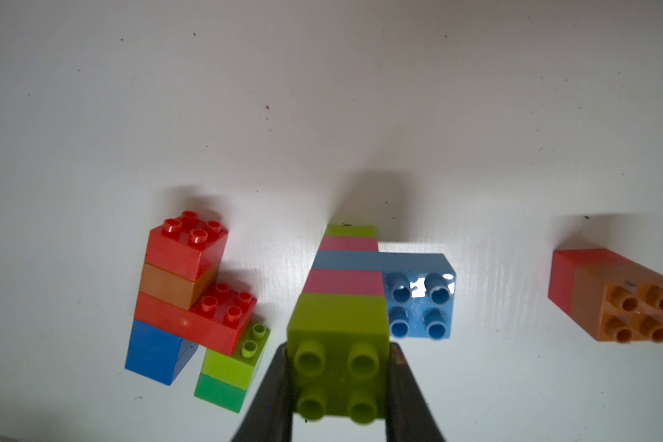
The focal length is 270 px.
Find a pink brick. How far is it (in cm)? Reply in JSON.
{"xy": [357, 283], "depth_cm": 10.6}
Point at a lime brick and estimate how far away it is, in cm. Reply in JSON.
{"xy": [338, 348], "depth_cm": 8.0}
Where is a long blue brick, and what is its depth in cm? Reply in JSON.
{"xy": [418, 276], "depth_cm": 12.0}
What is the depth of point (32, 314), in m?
0.193
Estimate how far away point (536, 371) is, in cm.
18.3
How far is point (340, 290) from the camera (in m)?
0.101
